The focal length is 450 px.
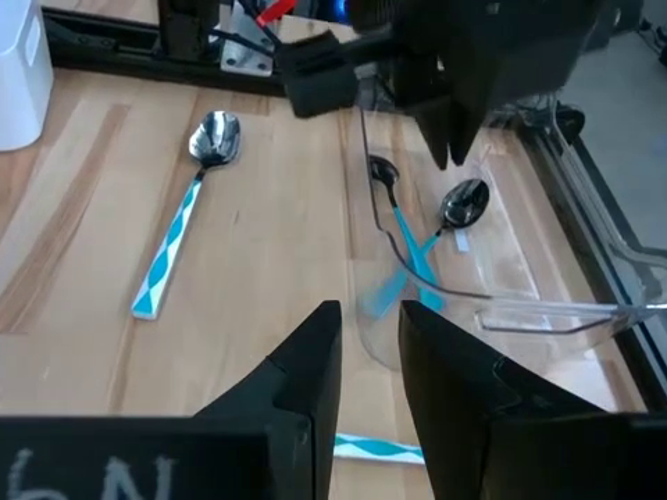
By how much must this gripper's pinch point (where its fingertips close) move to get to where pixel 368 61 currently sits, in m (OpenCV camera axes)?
(0.007, -0.113, 0.119)

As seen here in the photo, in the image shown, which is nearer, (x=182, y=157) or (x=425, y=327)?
(x=425, y=327)

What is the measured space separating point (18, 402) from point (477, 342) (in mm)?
262

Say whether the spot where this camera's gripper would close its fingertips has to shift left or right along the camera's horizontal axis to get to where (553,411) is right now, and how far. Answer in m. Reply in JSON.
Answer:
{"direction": "right", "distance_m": 0.018}

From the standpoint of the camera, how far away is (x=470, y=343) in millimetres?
82

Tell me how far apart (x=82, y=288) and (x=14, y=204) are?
9.3 cm

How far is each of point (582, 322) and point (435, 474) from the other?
0.192 meters

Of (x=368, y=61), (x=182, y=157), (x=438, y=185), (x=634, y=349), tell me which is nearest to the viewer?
(x=368, y=61)

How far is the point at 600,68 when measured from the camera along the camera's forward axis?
2.757 m

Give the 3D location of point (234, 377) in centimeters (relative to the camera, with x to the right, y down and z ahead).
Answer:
(-6.0, 7.7, 27.4)

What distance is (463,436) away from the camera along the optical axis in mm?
72

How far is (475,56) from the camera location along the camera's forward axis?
0.181m

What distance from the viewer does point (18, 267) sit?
0.961 feet

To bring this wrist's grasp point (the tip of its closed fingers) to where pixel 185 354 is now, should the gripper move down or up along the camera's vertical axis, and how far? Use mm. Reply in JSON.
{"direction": "down", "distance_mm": 46}

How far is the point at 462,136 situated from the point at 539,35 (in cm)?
10.9

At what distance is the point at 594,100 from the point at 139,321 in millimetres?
2806

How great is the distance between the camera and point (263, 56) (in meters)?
0.466

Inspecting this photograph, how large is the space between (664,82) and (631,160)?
43.47 inches

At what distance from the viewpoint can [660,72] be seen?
9.391 feet

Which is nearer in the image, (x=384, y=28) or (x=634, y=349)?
(x=384, y=28)

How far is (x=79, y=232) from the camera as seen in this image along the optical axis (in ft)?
1.044

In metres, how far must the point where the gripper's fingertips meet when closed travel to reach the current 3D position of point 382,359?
0.199

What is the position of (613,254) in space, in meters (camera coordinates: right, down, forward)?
(0.240, 0.004, 0.383)

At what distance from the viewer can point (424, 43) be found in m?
0.213

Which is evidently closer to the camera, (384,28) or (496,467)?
(496,467)

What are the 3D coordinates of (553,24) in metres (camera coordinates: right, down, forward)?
(0.081, -0.083, 0.164)

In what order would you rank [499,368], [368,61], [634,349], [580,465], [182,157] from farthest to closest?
1. [182,157]
2. [634,349]
3. [368,61]
4. [499,368]
5. [580,465]
